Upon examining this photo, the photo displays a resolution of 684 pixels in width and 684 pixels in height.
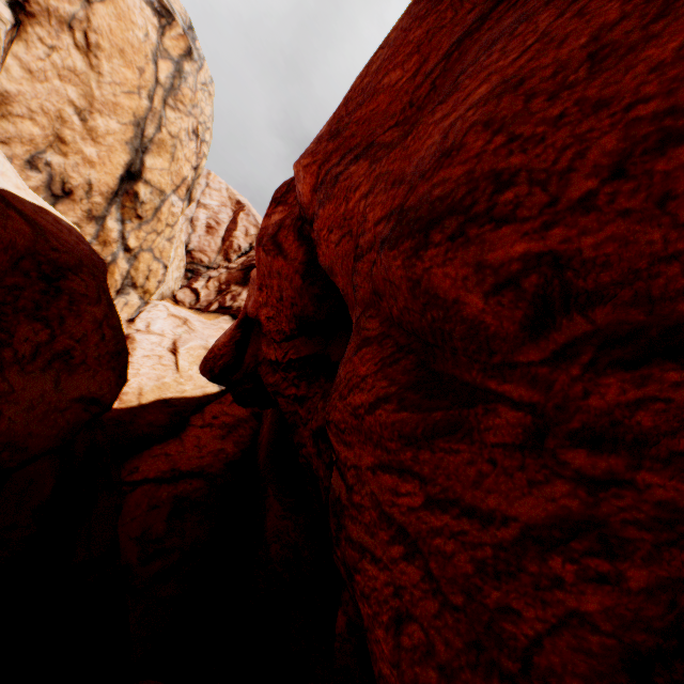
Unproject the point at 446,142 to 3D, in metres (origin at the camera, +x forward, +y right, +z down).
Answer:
(2.54, 0.78, -1.48)

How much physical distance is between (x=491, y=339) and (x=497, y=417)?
1.82 feet

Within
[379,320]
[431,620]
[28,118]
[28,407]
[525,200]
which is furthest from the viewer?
[28,118]

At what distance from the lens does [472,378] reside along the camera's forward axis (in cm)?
250

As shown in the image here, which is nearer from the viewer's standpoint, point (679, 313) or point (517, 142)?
point (679, 313)

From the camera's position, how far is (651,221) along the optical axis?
168cm

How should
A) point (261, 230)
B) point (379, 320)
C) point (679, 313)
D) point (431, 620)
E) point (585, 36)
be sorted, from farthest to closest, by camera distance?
1. point (261, 230)
2. point (379, 320)
3. point (431, 620)
4. point (585, 36)
5. point (679, 313)

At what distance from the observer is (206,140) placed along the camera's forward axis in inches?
940

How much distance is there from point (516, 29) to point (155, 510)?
1879 centimetres

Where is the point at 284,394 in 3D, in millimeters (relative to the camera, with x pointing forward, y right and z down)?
(9234, -1544, 1428)

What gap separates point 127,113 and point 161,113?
87.7 inches

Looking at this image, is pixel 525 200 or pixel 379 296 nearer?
pixel 525 200

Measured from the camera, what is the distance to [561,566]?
2.02 metres

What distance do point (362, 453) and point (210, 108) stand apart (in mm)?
28765

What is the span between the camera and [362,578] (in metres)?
3.20

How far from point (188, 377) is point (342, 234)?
61.9 ft

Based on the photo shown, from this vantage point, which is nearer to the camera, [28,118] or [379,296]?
[379,296]

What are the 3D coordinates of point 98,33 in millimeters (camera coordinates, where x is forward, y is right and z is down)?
(13820, -9825, -12460)

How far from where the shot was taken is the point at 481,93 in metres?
2.46

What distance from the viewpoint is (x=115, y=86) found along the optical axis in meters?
15.1

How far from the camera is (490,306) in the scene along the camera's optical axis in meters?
2.13

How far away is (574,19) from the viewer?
7.29ft

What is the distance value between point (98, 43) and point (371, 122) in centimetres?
1714
